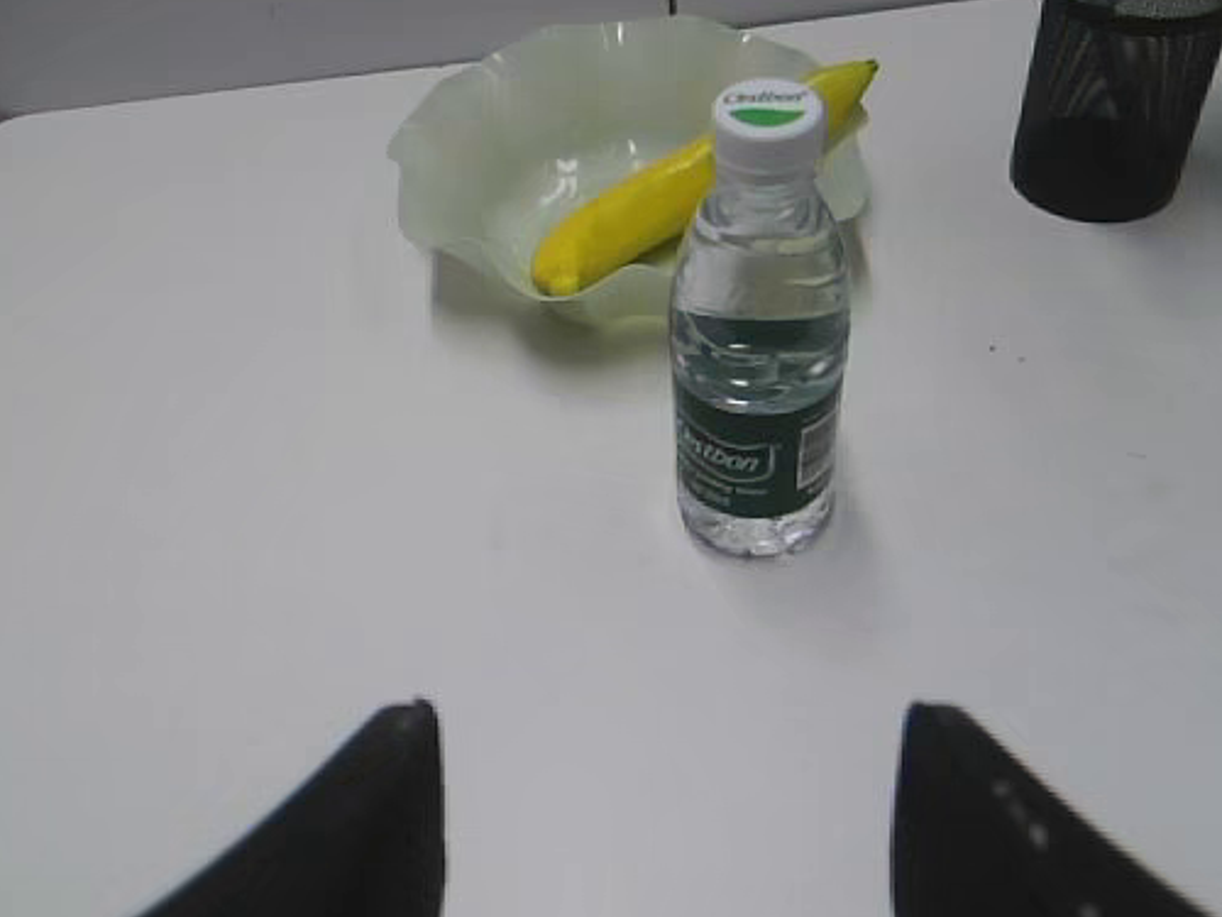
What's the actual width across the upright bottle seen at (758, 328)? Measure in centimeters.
5.5
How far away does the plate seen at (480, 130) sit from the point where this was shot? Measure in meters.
0.586
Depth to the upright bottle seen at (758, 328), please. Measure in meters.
0.359
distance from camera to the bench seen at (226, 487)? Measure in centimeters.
47.8
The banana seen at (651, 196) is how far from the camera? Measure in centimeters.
53.7
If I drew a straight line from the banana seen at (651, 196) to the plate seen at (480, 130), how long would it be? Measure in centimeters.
10.5
